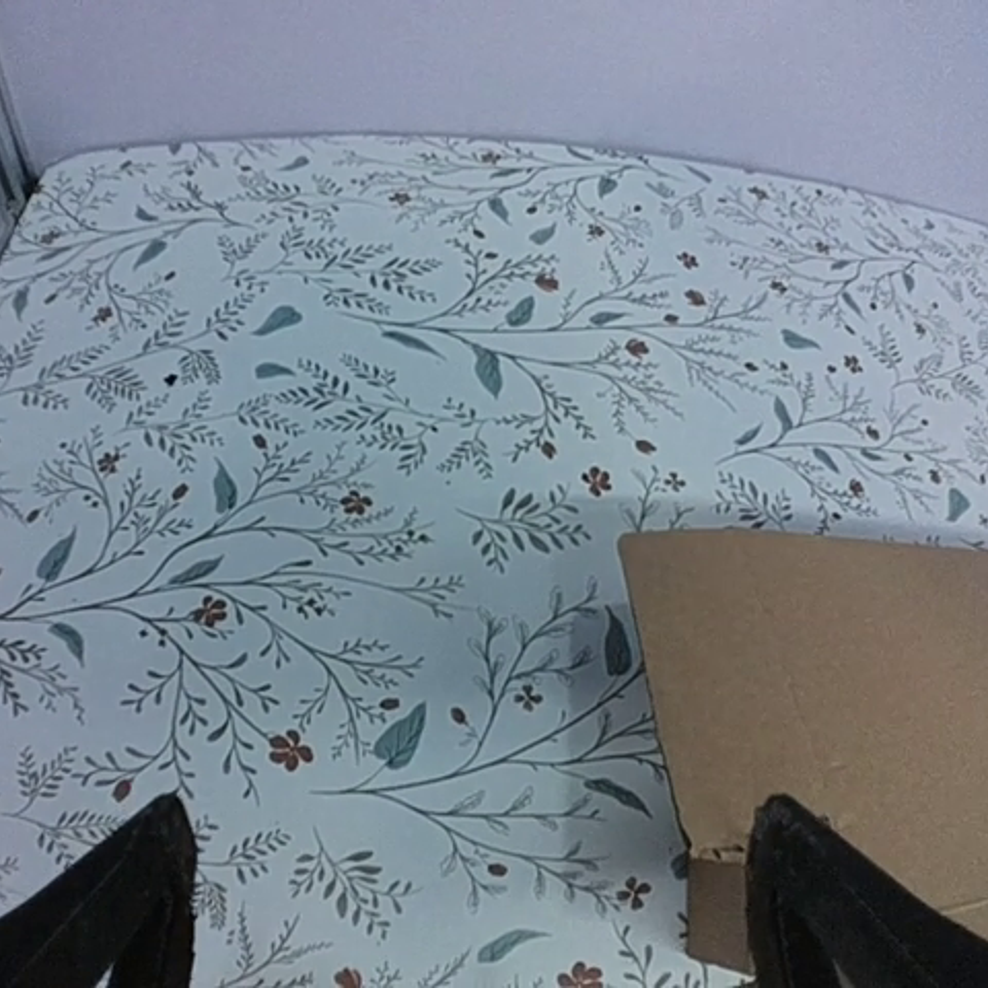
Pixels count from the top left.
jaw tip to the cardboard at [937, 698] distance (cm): 22.9
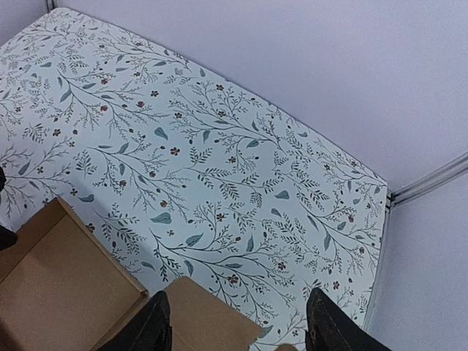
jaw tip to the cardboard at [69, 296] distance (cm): 33.7
